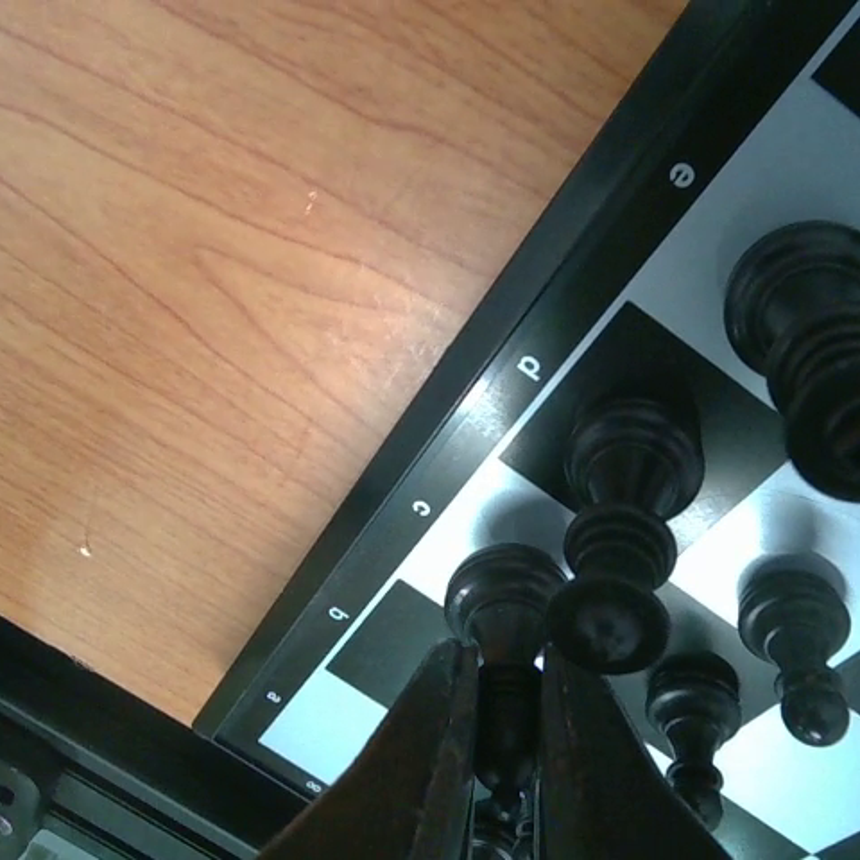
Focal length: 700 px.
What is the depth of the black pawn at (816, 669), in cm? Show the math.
Actual span: about 2.4 cm
Opposite edges: (766, 570), (846, 726)
Span in pixels = sqrt((846 - 766)^2 + (726 - 570)^2) = 175 px
Distance = focal length * actual span / span in pixels = 700 * 2.4 / 175 = 9.6 cm
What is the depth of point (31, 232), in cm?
12.5
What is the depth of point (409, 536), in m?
0.12
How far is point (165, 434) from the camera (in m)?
0.14
